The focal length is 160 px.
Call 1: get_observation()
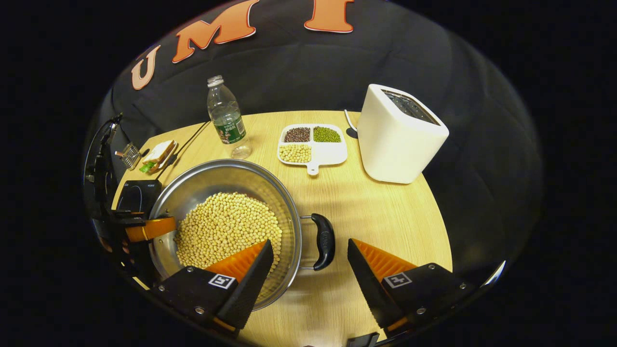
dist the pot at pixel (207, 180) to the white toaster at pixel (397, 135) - 303 millimetres
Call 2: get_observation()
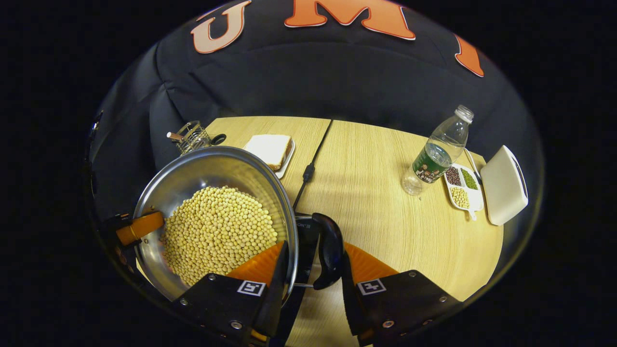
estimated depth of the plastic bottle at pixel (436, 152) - 178 millimetres
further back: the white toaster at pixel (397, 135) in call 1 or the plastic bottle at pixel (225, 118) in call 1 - the plastic bottle
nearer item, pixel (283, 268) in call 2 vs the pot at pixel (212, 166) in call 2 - pixel (283, 268) in call 2
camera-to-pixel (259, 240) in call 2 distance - 167 millimetres
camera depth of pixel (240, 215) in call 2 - 191 millimetres
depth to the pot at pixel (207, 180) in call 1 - 214 millimetres
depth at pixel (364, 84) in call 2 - 344 millimetres
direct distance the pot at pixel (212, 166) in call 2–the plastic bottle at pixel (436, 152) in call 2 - 337 millimetres
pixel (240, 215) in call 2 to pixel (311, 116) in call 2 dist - 430 millimetres
